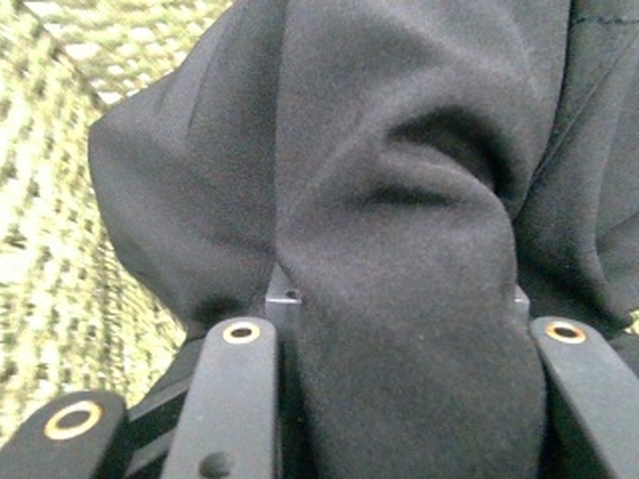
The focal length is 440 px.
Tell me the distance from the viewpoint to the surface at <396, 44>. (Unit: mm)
~74 mm
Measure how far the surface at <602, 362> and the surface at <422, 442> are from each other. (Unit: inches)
~1.2 in
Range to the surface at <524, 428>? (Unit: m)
~0.060 m
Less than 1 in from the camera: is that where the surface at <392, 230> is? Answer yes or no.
No
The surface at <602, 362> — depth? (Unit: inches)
~2.6 in
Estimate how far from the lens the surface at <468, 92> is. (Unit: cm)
~7.2 cm
